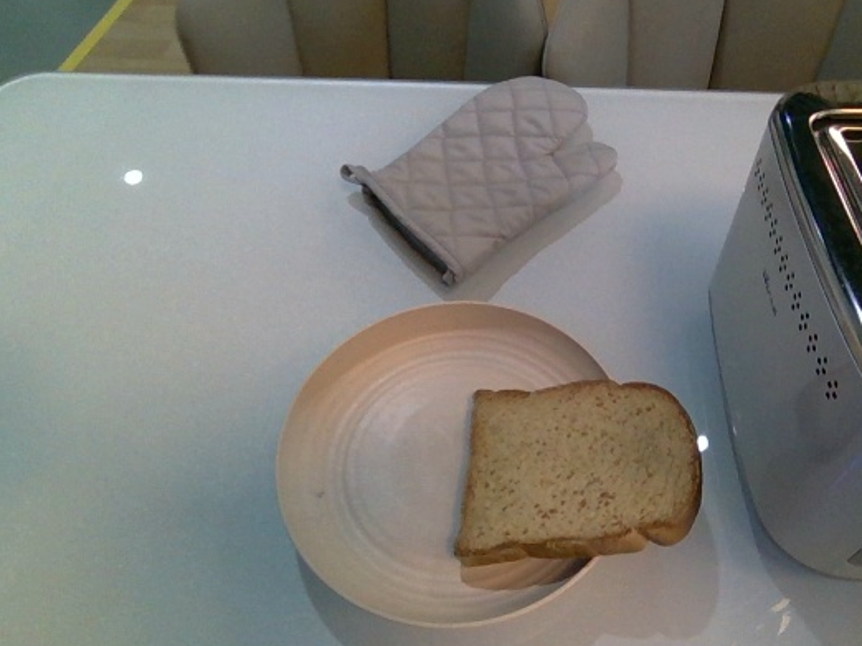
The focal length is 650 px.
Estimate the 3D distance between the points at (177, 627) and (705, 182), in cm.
54.1
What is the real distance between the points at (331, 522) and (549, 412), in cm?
15.3
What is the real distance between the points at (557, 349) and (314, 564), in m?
0.223
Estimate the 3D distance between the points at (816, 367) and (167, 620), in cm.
38.8
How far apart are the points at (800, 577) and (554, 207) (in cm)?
34.2
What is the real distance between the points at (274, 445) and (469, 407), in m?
0.131
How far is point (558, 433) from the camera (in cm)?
40.8
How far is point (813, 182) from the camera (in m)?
0.343
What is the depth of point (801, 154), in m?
0.363
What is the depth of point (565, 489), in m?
0.381
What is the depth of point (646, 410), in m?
0.402
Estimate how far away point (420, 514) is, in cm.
40.7
